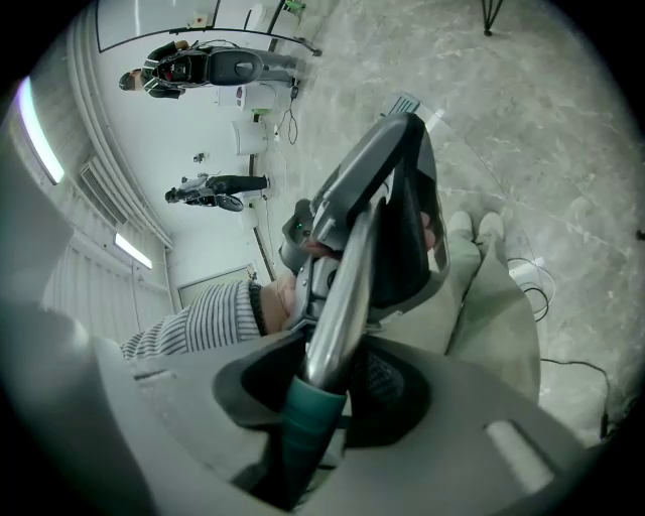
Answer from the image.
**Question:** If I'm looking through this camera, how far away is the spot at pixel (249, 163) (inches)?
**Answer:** 106 inches

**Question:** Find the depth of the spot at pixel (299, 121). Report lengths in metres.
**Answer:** 1.14 metres

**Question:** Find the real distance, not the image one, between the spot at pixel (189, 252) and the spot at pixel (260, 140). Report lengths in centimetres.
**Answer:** 334 centimetres

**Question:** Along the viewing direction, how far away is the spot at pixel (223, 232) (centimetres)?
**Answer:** 361 centimetres

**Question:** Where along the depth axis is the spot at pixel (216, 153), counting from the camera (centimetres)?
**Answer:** 221 centimetres

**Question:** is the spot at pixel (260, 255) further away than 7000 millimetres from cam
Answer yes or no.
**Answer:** no

